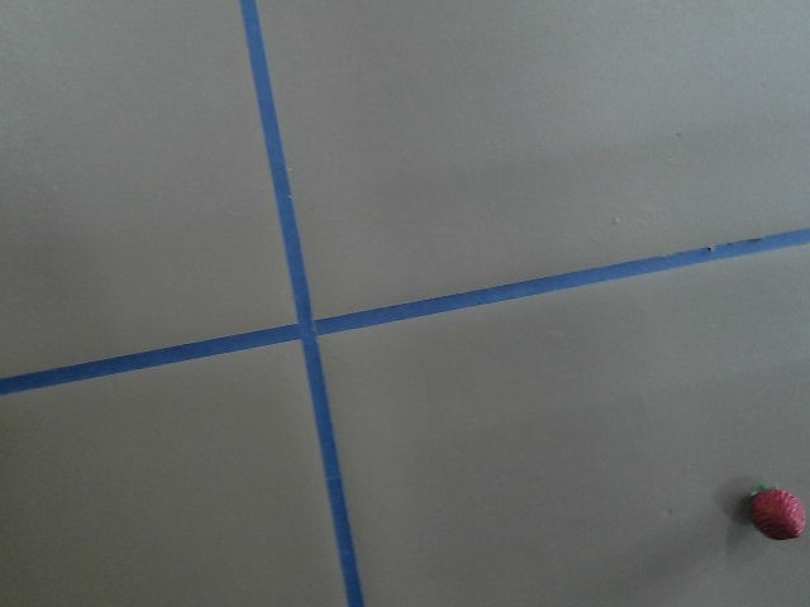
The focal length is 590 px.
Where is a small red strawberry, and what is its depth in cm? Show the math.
Location: (777, 511)
Endpoints: (778, 490), (778, 539)
Apparent size = 539 - 490 = 49 px
Physical size ≈ 2.9 cm
Distance from the camera = focal length * physical size / apparent size = 590 * 2.9 / 49 = 34.9 cm
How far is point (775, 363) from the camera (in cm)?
38.4
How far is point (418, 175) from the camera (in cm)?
37.1
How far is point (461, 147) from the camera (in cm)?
37.4
